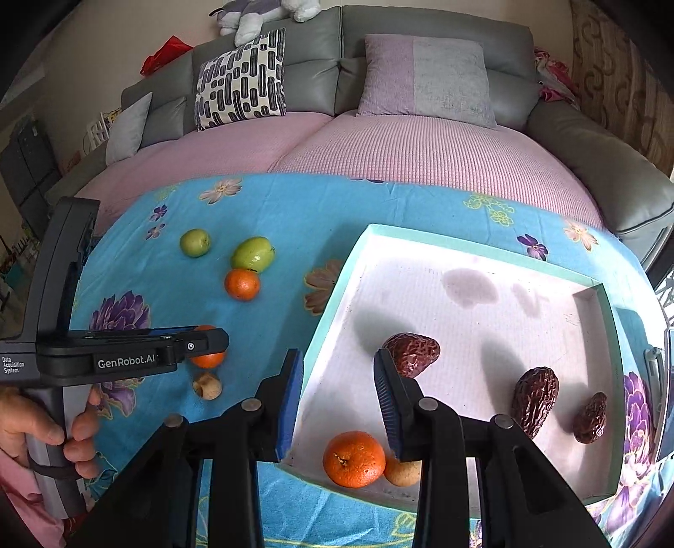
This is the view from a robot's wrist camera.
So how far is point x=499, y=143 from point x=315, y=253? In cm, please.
52 cm

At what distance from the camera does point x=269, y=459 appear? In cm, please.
6 cm

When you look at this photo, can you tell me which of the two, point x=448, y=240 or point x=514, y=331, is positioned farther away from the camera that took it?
Point x=448, y=240

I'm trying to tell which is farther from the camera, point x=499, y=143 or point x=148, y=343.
Point x=499, y=143

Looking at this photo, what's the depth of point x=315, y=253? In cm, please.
28 cm

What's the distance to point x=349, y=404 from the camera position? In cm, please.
18 cm

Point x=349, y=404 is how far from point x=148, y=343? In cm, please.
14 cm

